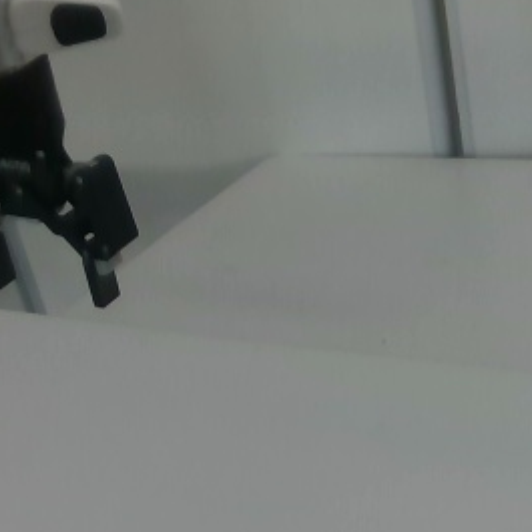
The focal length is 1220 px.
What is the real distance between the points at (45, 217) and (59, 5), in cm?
13.7
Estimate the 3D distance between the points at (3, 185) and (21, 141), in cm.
5.4
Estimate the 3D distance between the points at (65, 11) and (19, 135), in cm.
8.1
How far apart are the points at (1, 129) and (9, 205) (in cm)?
7.2
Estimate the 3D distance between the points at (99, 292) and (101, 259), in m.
0.025
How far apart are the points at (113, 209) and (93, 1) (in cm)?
12.8
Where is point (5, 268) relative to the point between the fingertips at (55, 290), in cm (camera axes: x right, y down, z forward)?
-3.9, -1.7, 1.3
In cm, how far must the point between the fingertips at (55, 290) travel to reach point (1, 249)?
5.0
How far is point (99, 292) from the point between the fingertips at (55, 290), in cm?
5.2
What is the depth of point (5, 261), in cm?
87.3
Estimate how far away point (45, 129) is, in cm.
77.0
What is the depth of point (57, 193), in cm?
79.2
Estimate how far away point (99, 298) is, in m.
0.828
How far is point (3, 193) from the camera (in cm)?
81.1
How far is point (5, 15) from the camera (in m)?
0.717
